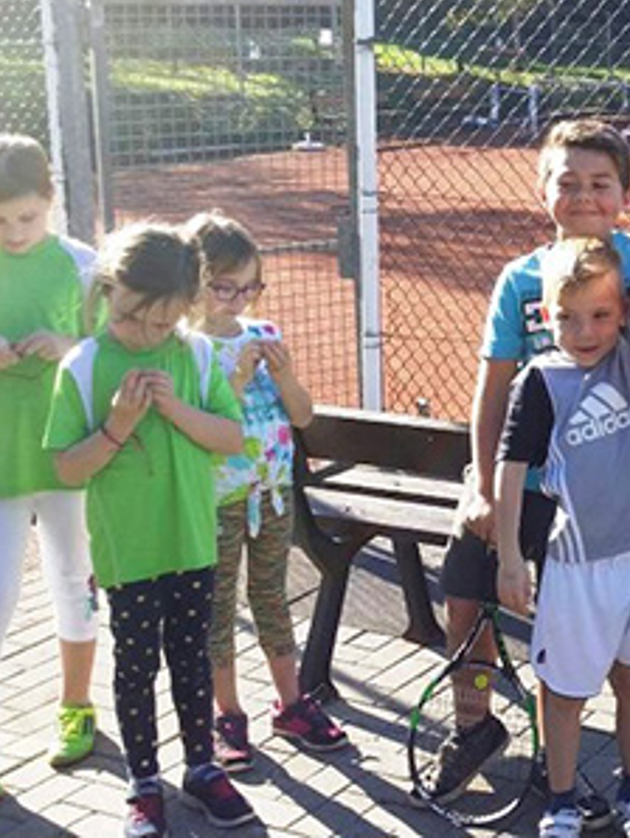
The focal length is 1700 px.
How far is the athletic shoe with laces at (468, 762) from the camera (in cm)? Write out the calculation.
Edge pixels: (500, 720), (429, 794)
Actual size ≈ 26.2 cm
Apparent size = √((500 - 429)² + (794 - 720)²) = 103 px
Depth = focal length × actual size / apparent size = 1700 × 26.2 / 103 = 432.4 cm
